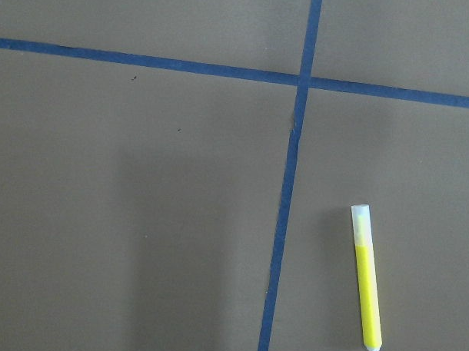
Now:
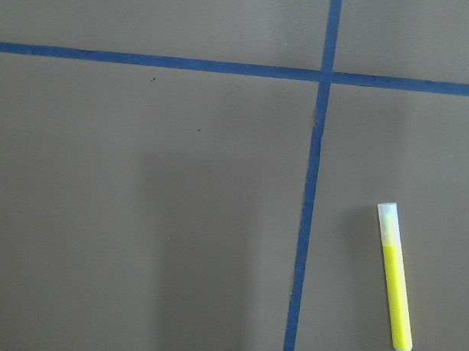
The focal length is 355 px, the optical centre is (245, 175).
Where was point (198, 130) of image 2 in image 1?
[178, 129]
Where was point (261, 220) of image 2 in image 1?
[238, 220]
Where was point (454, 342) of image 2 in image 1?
[421, 339]
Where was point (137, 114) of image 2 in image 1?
[117, 112]
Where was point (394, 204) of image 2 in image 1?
[367, 206]
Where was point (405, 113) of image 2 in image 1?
[379, 118]
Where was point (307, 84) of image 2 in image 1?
[286, 88]
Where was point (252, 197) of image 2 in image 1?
[230, 197]
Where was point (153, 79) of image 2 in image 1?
[134, 78]
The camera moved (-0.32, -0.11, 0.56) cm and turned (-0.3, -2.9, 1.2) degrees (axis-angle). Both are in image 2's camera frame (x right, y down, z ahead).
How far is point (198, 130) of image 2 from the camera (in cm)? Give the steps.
Same point in image 1: (178, 129)
Lens distortion: small
With the camera's turn undone = (178, 129) rotated by (0.3, 2.9, -1.2) degrees = (195, 129)
Shift in x = 195 - 198 = -3 px, too small to triangulate
Depth by eye ~ 33.4 cm
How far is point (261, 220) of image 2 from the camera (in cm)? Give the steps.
Same point in image 1: (238, 220)
Lens distortion: small
With the camera's turn undone = (238, 220) rotated by (0.3, 2.9, -1.2) degrees = (257, 218)
Shift in x = 257 - 261 = -4 px, too small to triangulate
Depth by eye ~ 33.0 cm
